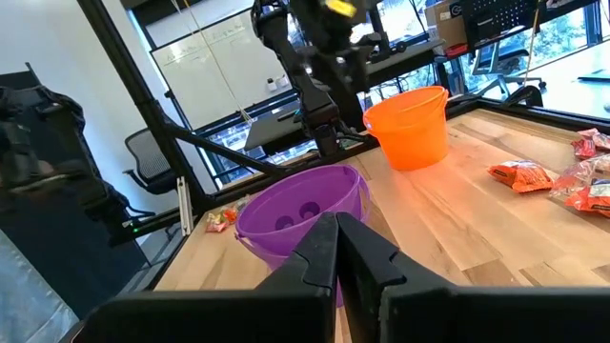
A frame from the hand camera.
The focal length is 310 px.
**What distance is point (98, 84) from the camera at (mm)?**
approximately 2992 mm

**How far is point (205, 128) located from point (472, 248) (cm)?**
approximately 350 cm

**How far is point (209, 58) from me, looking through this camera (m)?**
approximately 3.28 m

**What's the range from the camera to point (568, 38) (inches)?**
approximately 130 in

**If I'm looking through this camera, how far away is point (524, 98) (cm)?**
approximately 61 cm

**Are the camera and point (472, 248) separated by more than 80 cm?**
no

